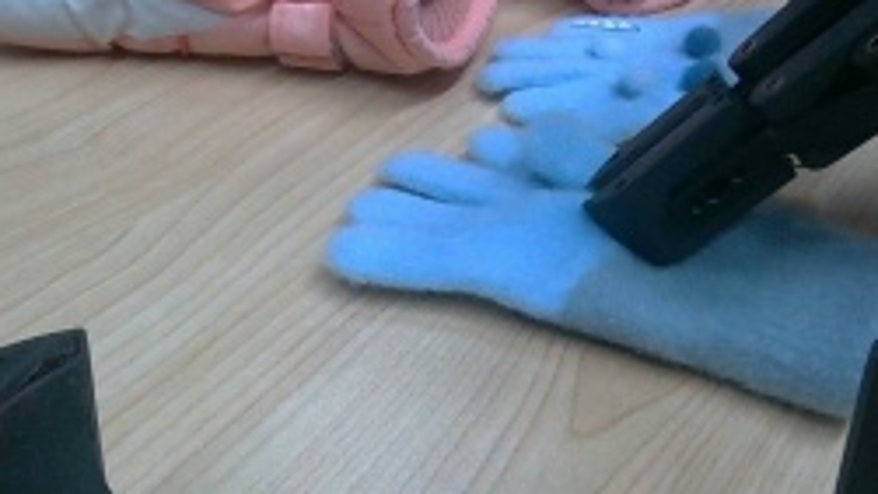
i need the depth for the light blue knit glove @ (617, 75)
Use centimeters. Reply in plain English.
Its depth is about 25.3 centimeters.

